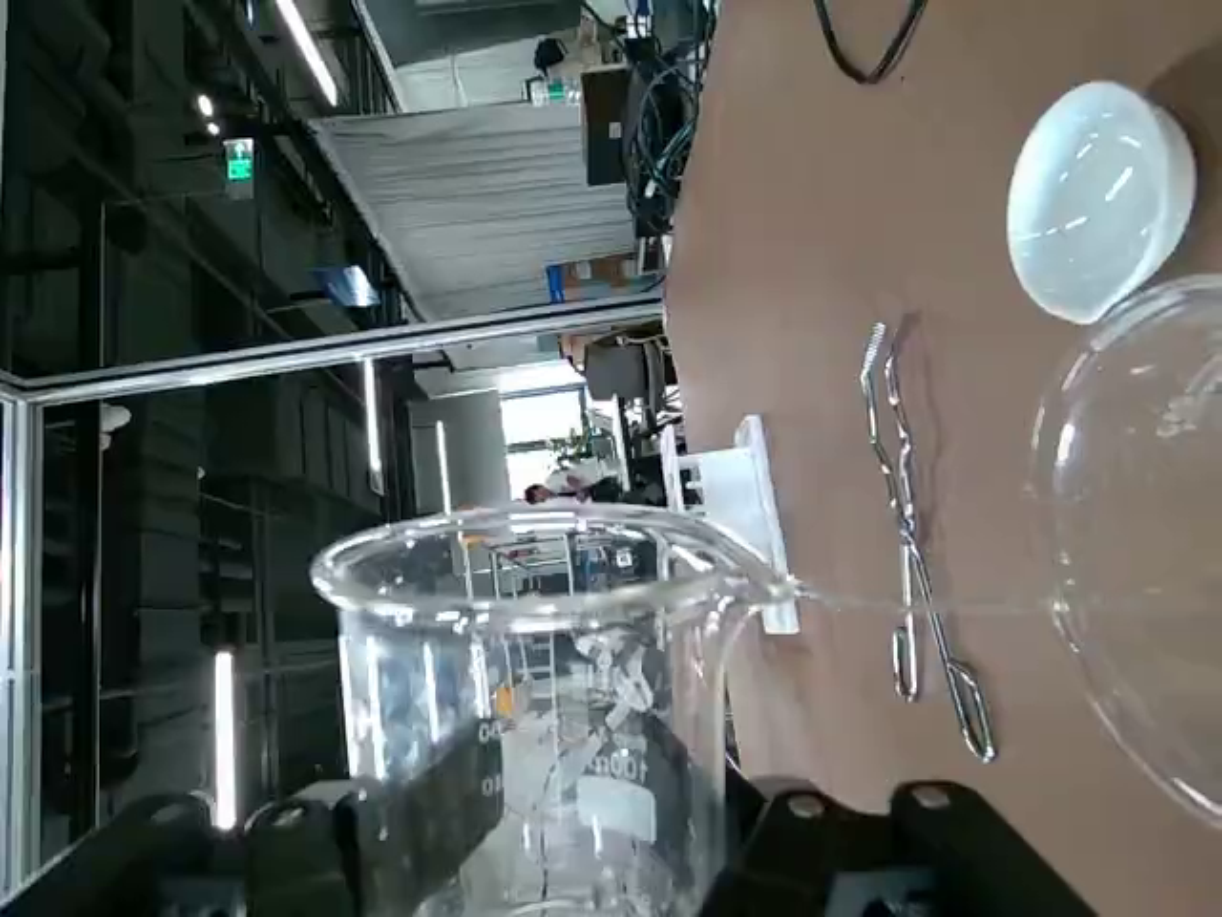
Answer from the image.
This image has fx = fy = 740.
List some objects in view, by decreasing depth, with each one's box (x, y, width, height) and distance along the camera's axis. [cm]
black cable: [624, 61, 75, 174], 96.5 cm
white plastic stand: [661, 415, 139, 219], 75.1 cm
metal tongs: [859, 323, 138, 439], 38.4 cm
black cable: [813, 0, 115, 86], 36.3 cm
clear glass bowl: [1033, 277, 189, 550], 24.7 cm
white ceramic bowl: [1006, 82, 189, 243], 22.1 cm

